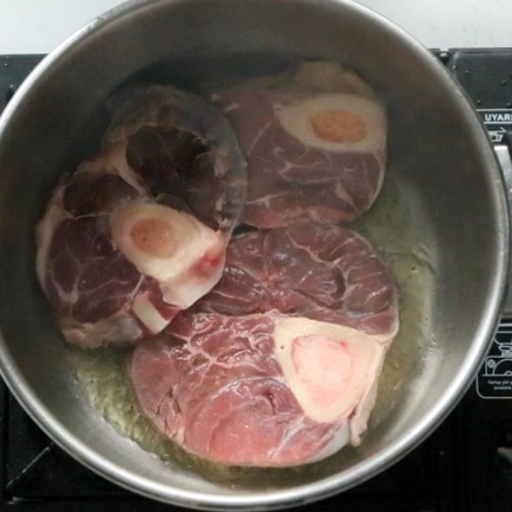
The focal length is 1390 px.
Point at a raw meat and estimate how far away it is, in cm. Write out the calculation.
Location: (275, 350)
Edge pixels: (171, 437), (379, 260)
Size in pixels = sqrt((379 - 171)^2 + (437 - 260)^2) = 273 px
Actual size ≈ 13.6 cm
Distance = focal length * actual size / size in pixels = 1390 * 13.6 / 273 = 69.2 cm
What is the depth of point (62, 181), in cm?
70.3
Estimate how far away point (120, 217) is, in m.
0.702
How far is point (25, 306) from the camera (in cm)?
68.1
